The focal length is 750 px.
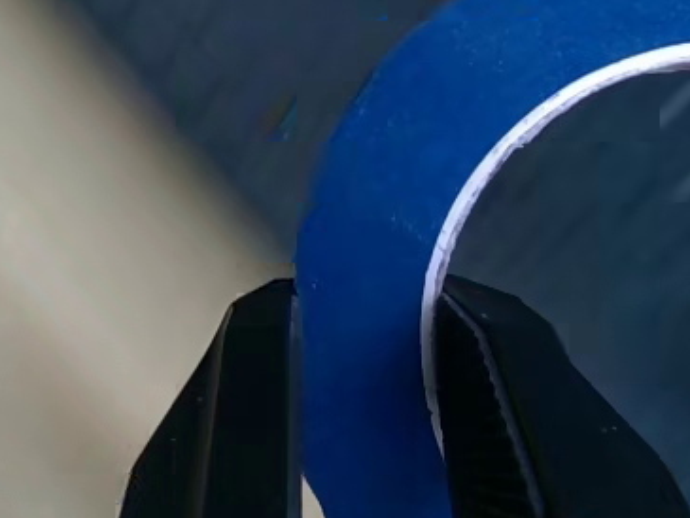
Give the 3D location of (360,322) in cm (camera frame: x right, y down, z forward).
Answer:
(0.2, 0.8, 9.3)

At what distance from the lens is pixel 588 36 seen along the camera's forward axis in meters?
0.092

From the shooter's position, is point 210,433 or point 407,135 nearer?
point 210,433

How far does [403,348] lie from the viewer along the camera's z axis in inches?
3.66

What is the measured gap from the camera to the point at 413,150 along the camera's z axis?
9.2 cm

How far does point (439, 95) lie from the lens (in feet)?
0.303

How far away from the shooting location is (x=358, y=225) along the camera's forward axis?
0.304ft

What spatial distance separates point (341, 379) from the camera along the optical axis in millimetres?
93

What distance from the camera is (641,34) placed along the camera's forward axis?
0.092 meters

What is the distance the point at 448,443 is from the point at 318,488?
0.062 ft

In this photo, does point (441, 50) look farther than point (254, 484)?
Yes

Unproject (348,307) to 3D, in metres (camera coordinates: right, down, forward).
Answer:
(0.000, 0.006, 0.093)

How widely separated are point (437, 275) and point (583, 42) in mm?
34

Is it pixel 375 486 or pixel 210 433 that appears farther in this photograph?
pixel 375 486

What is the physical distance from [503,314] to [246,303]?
0.029 m

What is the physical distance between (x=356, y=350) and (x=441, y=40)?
0.040 metres

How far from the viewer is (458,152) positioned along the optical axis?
92 mm

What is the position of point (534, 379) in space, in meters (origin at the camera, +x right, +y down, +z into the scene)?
(0.018, 0.011, 0.071)

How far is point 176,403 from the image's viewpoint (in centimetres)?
7.2

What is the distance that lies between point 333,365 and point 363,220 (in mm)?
19
